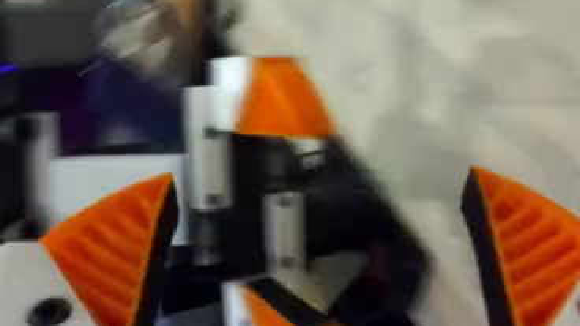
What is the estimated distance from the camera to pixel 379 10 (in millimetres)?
498

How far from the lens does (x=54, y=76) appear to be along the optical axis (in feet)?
6.077

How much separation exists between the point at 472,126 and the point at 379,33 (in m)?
0.140

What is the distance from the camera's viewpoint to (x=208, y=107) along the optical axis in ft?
1.111

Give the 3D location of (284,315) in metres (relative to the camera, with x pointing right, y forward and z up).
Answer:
(-0.003, 0.305, -0.081)

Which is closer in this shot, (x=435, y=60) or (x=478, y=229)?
(x=478, y=229)

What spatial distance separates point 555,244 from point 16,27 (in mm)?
3084

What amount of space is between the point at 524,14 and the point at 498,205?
191 millimetres

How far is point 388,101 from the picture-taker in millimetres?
499

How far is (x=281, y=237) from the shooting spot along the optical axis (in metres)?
0.362

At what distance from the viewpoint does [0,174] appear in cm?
35.1

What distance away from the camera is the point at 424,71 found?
0.449 m

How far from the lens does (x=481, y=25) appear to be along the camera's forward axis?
0.383 metres

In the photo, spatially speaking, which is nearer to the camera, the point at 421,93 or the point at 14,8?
the point at 421,93

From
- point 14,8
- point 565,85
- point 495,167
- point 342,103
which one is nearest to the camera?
point 565,85

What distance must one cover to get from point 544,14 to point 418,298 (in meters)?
0.263

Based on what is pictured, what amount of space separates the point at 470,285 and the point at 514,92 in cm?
15.3

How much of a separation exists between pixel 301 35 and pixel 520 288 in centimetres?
50.5

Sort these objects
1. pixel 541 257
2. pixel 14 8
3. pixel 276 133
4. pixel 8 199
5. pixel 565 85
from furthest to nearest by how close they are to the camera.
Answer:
pixel 14 8 > pixel 8 199 > pixel 565 85 > pixel 276 133 > pixel 541 257

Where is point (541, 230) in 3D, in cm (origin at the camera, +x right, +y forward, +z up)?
(8.6, 19.4, -2.3)

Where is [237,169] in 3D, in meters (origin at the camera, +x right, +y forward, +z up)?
(-0.031, 0.347, -0.004)

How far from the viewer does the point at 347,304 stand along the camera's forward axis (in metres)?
0.542

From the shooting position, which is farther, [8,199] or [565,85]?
[8,199]
